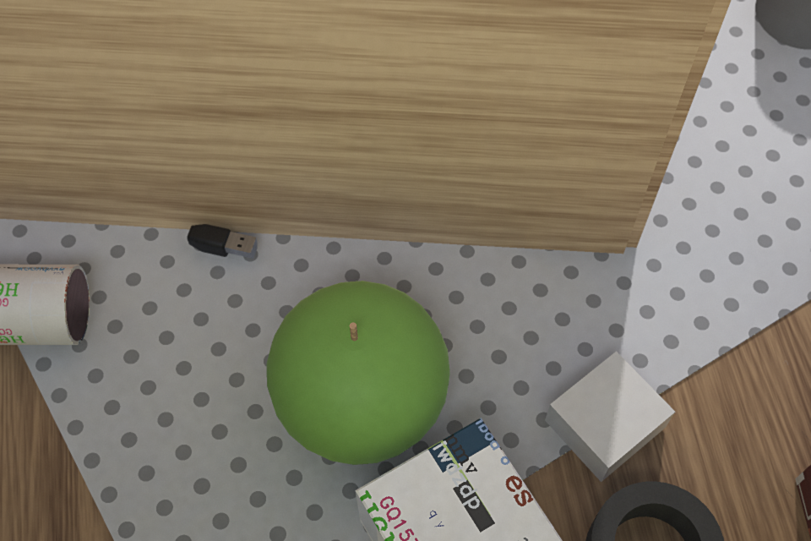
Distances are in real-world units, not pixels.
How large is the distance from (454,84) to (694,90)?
0.083 meters

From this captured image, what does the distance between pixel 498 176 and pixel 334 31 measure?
10.1 cm

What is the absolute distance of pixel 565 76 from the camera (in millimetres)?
365

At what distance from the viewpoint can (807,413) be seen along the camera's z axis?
17.25 inches

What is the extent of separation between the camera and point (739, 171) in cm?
49.1

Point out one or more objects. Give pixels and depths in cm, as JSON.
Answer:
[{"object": "plug", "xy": [221, 241], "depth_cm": 46.3}]

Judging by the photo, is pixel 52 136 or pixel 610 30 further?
pixel 52 136

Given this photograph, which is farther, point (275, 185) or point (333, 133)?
point (275, 185)

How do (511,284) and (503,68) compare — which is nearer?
(503,68)

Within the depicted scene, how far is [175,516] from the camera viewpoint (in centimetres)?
41.9

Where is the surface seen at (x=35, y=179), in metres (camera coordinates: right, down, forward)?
(-0.154, -0.038, 0.449)

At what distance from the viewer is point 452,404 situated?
1.442 ft

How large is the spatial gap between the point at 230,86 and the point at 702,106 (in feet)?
0.778

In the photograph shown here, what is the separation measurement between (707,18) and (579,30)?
39 millimetres

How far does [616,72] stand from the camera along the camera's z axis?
361mm

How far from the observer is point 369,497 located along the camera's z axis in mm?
378

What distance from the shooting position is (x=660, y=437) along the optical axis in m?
0.434

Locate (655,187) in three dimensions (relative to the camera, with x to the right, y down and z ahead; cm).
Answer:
(10.0, -3.3, 42.9)
